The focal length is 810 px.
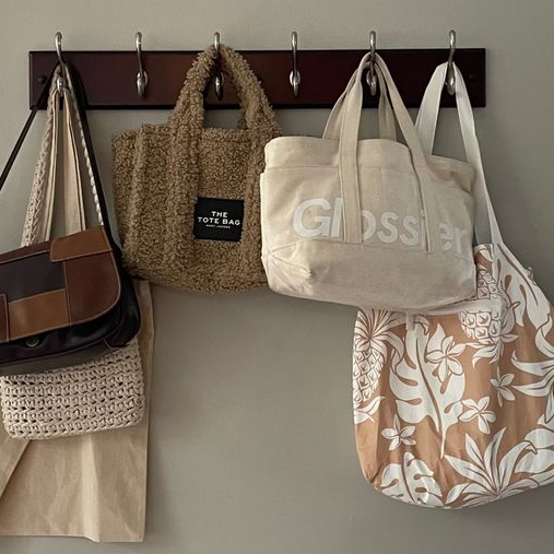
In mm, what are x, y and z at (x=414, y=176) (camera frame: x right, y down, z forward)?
(194, -142, 1146)

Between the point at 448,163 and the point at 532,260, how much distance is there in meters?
0.23

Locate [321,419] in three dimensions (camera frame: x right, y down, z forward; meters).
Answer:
(0.07, 0.22, 1.26)

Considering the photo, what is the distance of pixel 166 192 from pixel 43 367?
0.99ft

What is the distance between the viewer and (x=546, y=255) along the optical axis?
1298 millimetres

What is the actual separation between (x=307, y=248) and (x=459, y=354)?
287 millimetres

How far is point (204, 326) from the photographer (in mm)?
1246

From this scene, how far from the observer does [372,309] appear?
121 centimetres

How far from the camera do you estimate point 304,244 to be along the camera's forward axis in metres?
1.05

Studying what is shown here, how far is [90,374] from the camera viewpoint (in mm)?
1144

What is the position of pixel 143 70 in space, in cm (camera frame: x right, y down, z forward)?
(-20, -31, 121)

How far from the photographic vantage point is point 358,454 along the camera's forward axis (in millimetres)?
1192

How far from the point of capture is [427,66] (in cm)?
124

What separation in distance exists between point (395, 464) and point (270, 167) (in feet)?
1.51

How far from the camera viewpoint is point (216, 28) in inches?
48.6

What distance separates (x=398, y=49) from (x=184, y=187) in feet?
1.32

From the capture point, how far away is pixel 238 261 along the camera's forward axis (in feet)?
3.81

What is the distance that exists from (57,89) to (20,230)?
0.73 feet
